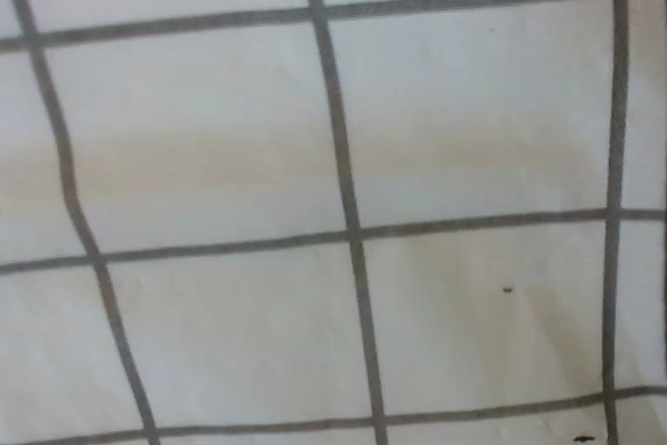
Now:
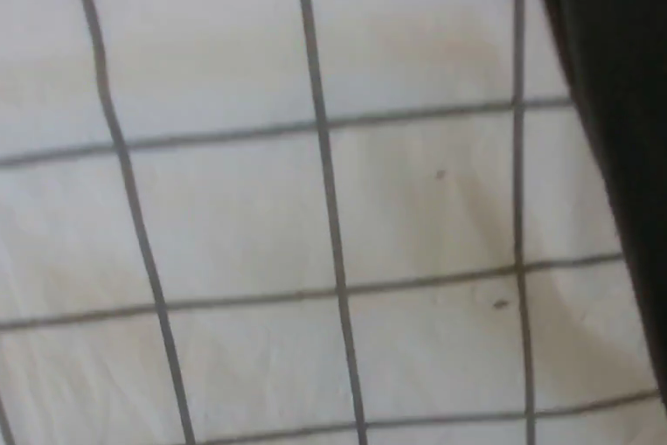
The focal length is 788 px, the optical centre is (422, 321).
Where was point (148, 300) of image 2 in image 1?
[135, 425]
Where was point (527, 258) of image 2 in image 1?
[619, 384]
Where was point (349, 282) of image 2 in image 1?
[389, 410]
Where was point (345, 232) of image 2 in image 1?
[384, 354]
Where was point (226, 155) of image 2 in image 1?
[232, 263]
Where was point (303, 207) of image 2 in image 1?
[331, 325]
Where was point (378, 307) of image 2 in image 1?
[425, 438]
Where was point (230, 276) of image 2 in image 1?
[238, 402]
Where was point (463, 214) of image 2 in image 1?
[537, 335]
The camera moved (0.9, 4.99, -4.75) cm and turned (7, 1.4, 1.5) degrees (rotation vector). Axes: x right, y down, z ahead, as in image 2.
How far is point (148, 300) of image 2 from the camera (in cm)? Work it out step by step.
In image 1: (135, 425)
Lens distortion: small
Corrected for the turn = (135, 425) rotated by (-7, -1.4, -1.5) degrees = (110, 535)
Parallax in y = 535 − 300 = 235 px
Pixels from centre = 535 − 321 = 214 px
Depth = (focal length × move down − pixels from centre × move ahead) / parallax = (788 × 4.99 − 214 × (-4.75)) / 235 = (3932.12 − (-1016.5)) / 235 = 4948.62 / 235 = 21.1 cm
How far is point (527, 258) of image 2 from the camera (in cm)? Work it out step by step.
In image 1: (619, 384)
Lens distortion: small
Corrected for the turn = (619, 384) rotated by (-7, -1.4, -1.5) degrees = (605, 477)
Parallax in y = 477 − 258 = 219 px
Pixels from centre = 477 − 321 = 156 px
Depth = (focal length × move down − pixels from centre × move ahead) / parallax = (788 × 4.99 − 156 × (-4.75)) / 219 = (3932.12 − (-741)) / 219 = 4673.12 / 219 = 21.3 cm
